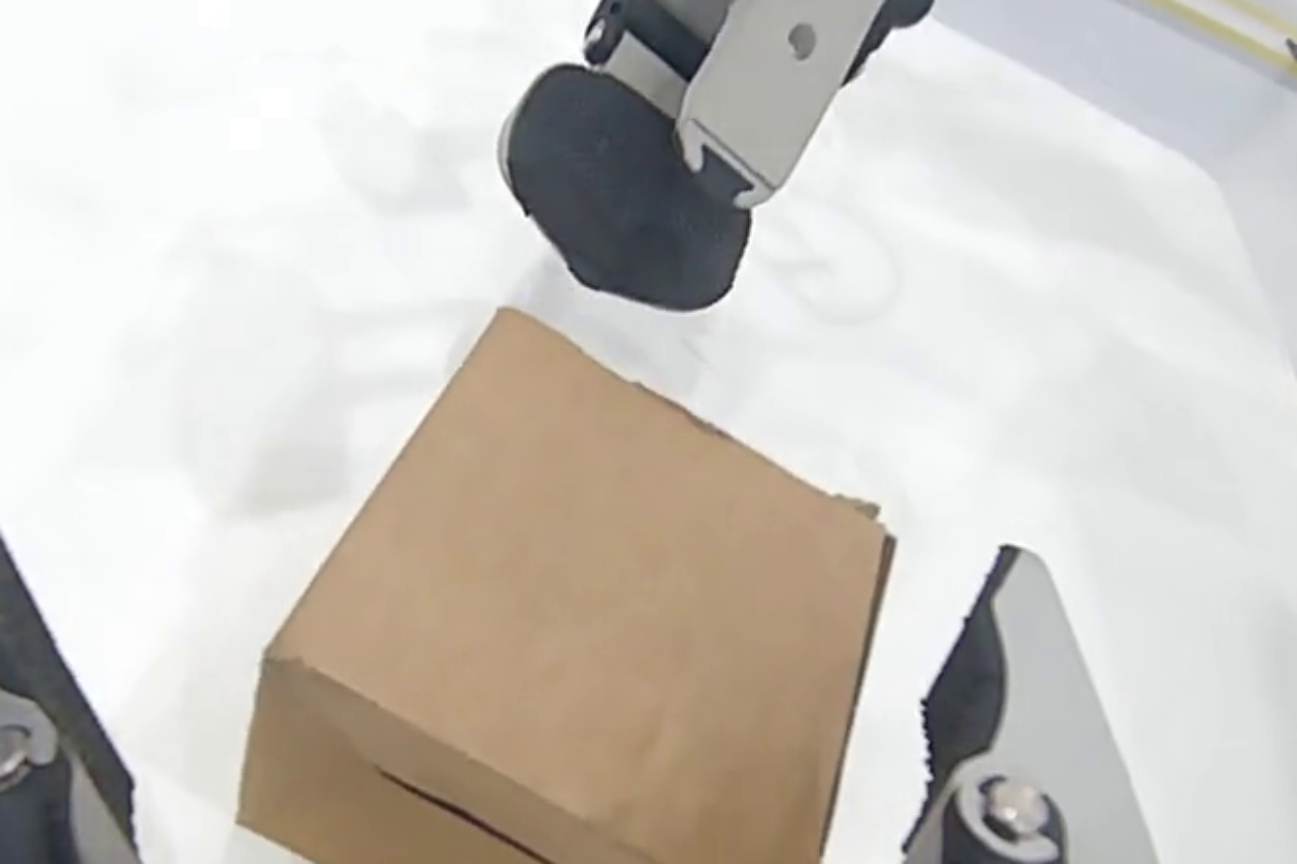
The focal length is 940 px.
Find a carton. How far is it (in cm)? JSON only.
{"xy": [571, 672], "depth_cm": 12.9}
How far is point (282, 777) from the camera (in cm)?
15.4
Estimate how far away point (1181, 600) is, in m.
0.312
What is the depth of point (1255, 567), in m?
0.337
